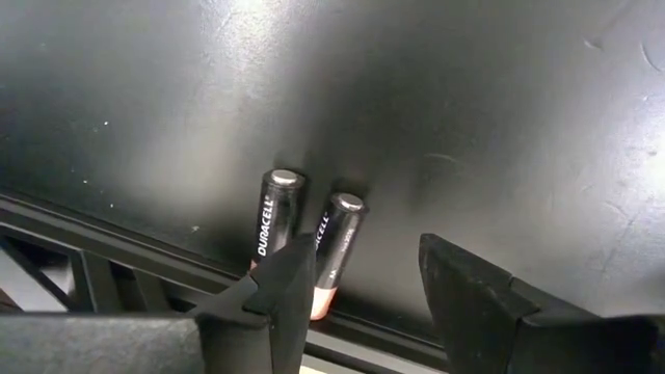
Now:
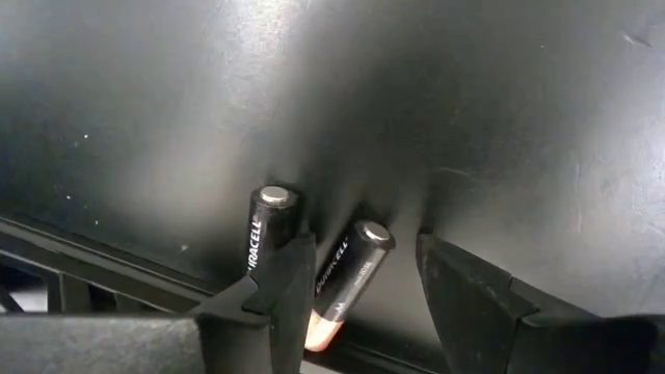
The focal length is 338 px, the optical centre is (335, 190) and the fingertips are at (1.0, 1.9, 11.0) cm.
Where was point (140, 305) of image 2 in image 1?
[158, 280]
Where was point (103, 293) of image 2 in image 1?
[123, 269]
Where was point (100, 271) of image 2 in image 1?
[115, 250]
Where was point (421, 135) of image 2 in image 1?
[413, 125]
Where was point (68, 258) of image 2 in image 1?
[85, 238]
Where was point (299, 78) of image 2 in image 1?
[303, 73]
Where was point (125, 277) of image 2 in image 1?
[139, 257]
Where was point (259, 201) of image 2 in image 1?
[271, 182]
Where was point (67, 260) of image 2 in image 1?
[85, 239]
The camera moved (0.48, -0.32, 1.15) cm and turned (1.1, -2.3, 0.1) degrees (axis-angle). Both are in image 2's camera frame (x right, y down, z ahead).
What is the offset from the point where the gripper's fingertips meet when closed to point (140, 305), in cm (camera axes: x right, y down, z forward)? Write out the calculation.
In image 1: (158, 280)
Lens distortion: small
With the camera's turn undone = (158, 280) rotated by (-1.1, 2.3, -0.1) degrees = (174, 285)
Parallax in x = 174 - 140 = 34 px
Pixels from centre = 174 - 335 = -161 px
Depth = (focal length * move right - pixels from centre * move ahead) / parallax = (338 * 0.48 - (-161) * 1.15) / 34 = (162.24 - (-185.15)) / 34 = 347.39 / 34 = 10.2 cm
Right of the camera = (x - centre x) * depth / focal length = (140 - 335) * 10.2 / 338 = -5.9 cm
Down from the camera = (y - centre y) * depth / focal length = (305 - 190) * 10.2 / 338 = 3.5 cm
From the fingertips = (right, down, depth) - fingertips = (-5.9, 3.5, 10.2) - (1.0, 1.9, 11.0) = (-6.9, 1.6, -0.8) cm
Is that point where the fingertips would close? no
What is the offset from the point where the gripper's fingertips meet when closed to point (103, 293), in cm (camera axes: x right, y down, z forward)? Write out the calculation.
In image 1: (123, 269)
Lens distortion: small
With the camera's turn undone = (123, 269) rotated by (-1.1, 2.3, -0.1) degrees = (141, 274)
Parallax in x = 141 - 103 = 38 px
Pixels from centre = 141 - 335 = -194 px
Depth = (focal length * move right - pixels from centre * move ahead) / parallax = (338 * 0.48 - (-194) * 1.15) / 38 = (162.24 - (-223.1)) / 38 = 385.34 / 38 = 10.1 cm
Right of the camera = (x - centre x) * depth / focal length = (103 - 335) * 10.1 / 338 = -6.9 cm
Down from the camera = (y - centre y) * depth / focal length = (293 - 190) * 10.1 / 338 = 3.1 cm
From the fingertips = (right, down, depth) - fingertips = (-6.9, 3.1, 10.1) - (1.0, 1.9, 11.0) = (-7.9, 1.2, -0.9) cm
Is that point where the fingertips would close? no
